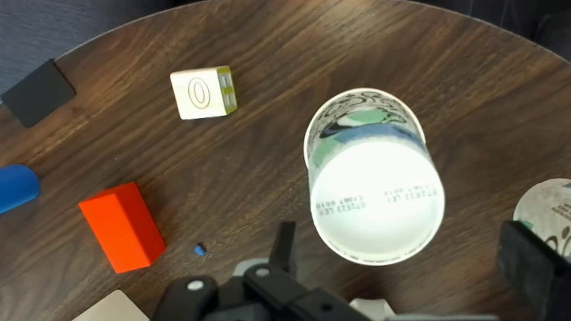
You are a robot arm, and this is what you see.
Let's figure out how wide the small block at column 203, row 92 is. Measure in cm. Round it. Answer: around 4 cm
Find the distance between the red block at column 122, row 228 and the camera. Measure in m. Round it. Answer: around 0.27 m
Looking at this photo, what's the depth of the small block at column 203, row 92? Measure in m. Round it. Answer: around 0.24 m
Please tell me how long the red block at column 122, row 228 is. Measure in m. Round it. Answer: around 0.06 m
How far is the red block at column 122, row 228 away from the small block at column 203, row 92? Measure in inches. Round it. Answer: around 5 in
